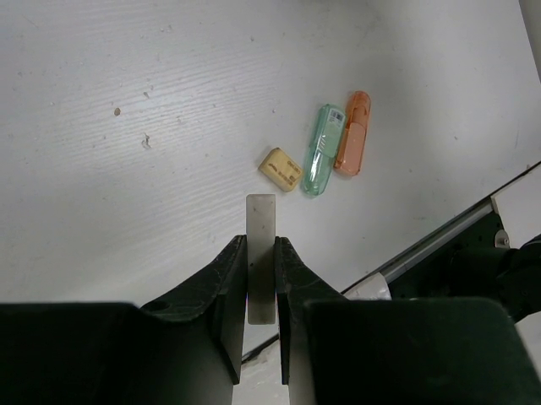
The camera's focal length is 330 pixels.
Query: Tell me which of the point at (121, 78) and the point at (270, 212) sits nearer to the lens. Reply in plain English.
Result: The point at (270, 212), I think.
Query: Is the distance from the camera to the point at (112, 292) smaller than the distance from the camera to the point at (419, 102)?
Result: yes
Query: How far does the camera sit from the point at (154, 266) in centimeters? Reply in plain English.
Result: It's about 23.8 centimeters away.
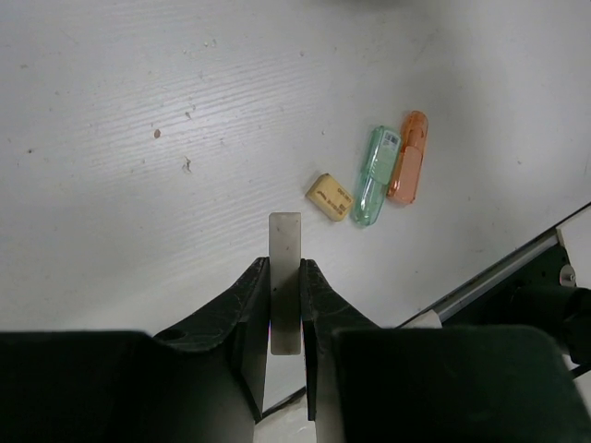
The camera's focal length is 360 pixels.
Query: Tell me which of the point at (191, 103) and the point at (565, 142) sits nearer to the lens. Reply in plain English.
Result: The point at (191, 103), I think.
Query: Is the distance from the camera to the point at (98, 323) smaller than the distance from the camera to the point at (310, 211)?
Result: yes
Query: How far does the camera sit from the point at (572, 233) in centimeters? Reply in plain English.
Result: It's about 41.8 centimeters away.
